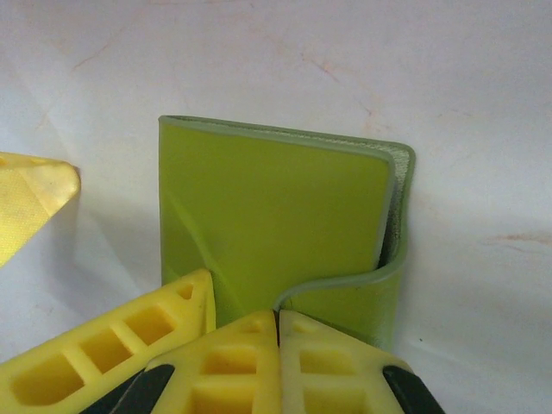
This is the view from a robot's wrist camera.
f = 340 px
> Relative to the camera, is the card holder at 267,207 nearer than the spot at pixel 82,136? (Y/N)
Y
> Distance of the spot at pixel 94,42 from the lens?
13.3 cm
> the spot at pixel 380,33 further than 11 cm from cam
(Y/N)
N
> What's the distance to the spot at pixel 333,266 from the camera position?
8.7 cm
> Depth of the spot at pixel 433,276 from the viewer?
9.0 cm
> What's the length of the vector from the spot at pixel 333,266 to the card holder at 267,207?
2.3 cm
> how far is the spot at pixel 380,33 from the spot at pixel 82,136 in real life
13.2 cm
